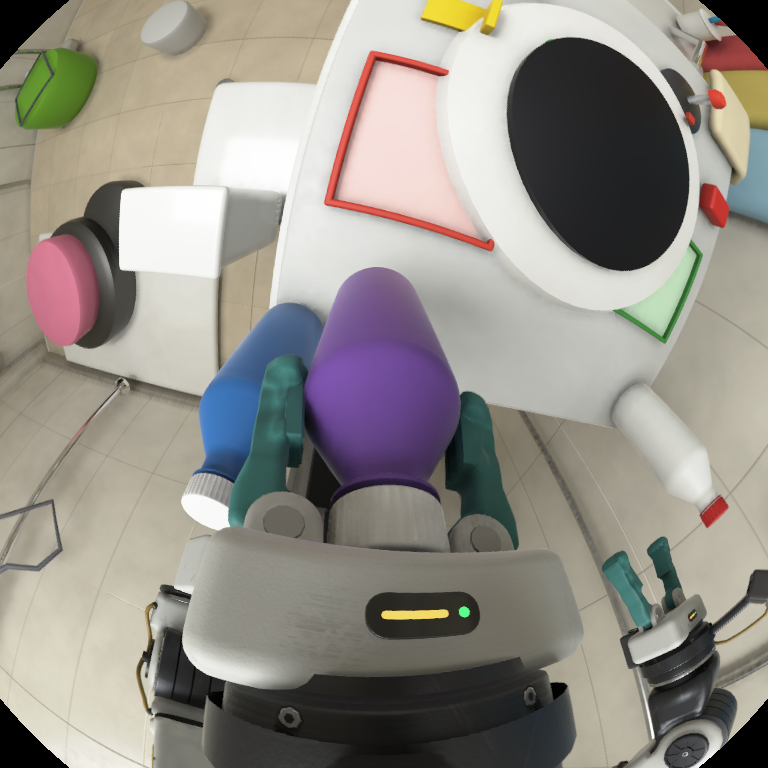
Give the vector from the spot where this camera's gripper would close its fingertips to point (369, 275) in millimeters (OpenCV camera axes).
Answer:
(-7, -70, 47)

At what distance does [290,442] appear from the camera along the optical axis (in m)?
0.084

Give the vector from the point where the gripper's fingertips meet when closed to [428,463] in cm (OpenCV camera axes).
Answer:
(1.5, 1.8, -4.0)

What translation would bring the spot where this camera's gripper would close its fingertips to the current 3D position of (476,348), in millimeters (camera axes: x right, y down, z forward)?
(117, -49, 235)

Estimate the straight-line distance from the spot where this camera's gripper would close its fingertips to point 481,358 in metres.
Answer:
0.277

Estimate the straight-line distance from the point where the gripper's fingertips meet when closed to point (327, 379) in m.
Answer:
0.035

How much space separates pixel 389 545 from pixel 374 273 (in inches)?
6.13

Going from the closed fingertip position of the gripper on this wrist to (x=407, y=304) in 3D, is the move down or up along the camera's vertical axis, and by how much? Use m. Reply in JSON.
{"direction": "up", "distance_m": 0.041}

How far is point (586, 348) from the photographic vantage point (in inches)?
14.28

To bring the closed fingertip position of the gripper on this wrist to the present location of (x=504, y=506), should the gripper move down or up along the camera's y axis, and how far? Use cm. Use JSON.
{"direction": "down", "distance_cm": 3.2}

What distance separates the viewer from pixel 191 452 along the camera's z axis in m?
1.206

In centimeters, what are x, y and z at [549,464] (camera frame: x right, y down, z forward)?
(53.3, 25.9, 83.9)

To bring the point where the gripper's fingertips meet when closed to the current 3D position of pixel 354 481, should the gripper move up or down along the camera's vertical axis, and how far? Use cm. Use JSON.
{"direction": "down", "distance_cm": 1.8}

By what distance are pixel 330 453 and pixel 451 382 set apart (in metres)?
0.046

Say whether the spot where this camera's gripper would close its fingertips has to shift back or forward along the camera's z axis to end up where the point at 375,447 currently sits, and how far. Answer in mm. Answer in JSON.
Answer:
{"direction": "back", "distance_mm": 45}

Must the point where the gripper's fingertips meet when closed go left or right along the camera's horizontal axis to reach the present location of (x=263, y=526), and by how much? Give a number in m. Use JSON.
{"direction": "left", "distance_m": 0.024}

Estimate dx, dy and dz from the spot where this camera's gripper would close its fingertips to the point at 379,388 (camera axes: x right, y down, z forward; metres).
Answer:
(0.001, -0.004, -0.038)

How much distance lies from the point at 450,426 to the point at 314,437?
45 millimetres

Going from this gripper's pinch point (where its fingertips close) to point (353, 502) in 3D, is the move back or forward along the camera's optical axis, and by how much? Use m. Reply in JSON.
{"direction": "back", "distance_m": 0.059}

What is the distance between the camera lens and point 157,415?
1.299 meters
